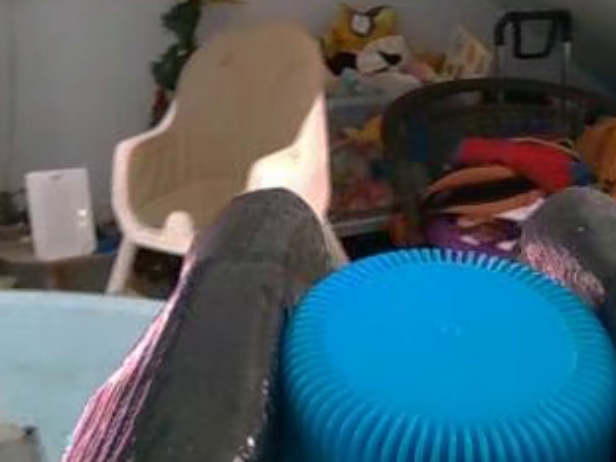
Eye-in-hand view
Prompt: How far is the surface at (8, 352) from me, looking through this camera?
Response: Somewhere near 982 mm.

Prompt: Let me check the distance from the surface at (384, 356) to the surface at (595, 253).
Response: Roughly 28 mm.

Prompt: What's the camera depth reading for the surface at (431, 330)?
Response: 71 mm from the camera.

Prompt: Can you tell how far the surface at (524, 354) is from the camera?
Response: Approximately 68 mm.

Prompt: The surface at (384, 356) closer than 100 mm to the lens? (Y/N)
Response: Y

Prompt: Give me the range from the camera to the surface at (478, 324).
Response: The depth is 71 mm.

